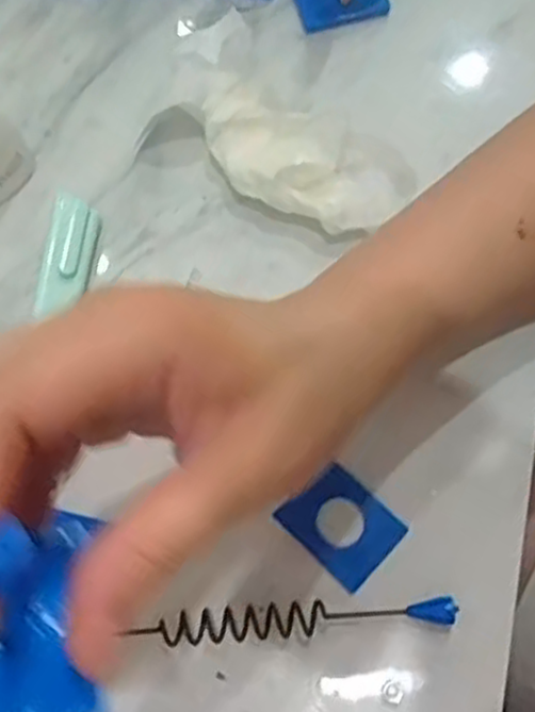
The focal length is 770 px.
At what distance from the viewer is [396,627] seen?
280 mm

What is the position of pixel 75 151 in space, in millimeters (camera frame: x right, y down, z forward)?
(-91, -98, 362)

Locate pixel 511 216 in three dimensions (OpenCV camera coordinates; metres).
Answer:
(0.082, -0.048, 0.258)

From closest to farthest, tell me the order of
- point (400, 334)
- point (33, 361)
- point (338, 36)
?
point (33, 361) → point (400, 334) → point (338, 36)

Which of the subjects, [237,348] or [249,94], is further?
[249,94]

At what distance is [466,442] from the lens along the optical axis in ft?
0.984

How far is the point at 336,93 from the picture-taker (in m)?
0.356

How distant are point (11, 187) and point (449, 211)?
20.2cm

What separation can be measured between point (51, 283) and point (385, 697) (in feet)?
0.673

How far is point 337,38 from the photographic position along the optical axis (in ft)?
1.222

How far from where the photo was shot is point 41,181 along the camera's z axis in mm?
356

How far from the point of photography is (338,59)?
1.214ft

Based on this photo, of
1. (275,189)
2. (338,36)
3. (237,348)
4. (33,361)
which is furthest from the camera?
(338,36)

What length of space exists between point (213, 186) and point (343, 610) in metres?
0.188

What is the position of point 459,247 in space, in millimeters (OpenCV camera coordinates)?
(64, -36, 254)

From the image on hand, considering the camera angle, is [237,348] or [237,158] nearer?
[237,348]

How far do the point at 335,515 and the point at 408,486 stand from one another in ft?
0.098

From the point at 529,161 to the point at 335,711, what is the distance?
205 millimetres

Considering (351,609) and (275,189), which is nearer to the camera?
(351,609)

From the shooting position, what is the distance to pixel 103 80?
0.376 metres

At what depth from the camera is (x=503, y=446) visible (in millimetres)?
297

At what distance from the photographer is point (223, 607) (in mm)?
286

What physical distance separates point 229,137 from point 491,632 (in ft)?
0.734
